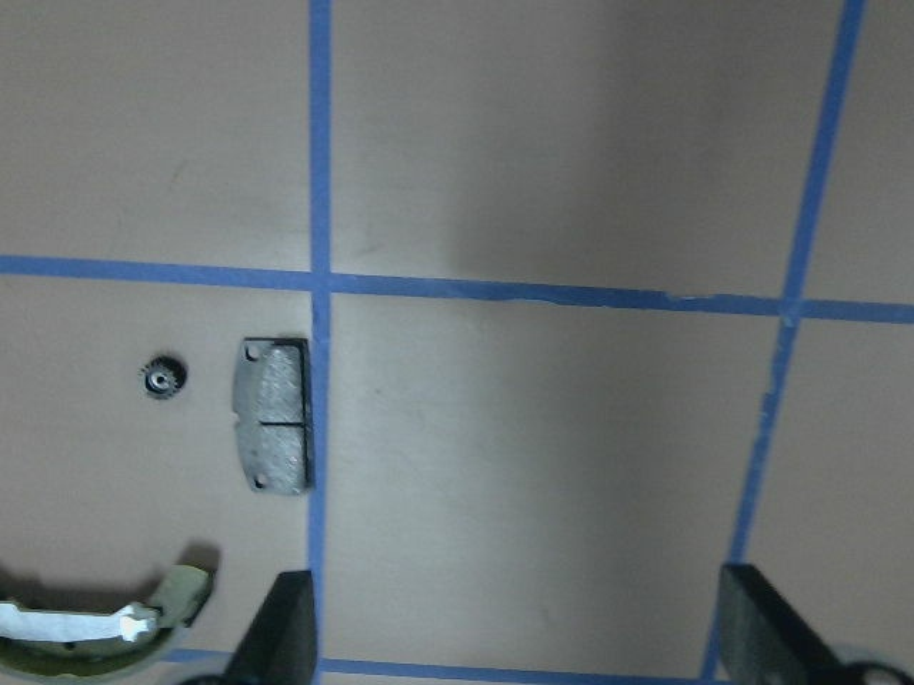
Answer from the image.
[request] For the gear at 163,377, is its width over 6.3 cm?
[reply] No.
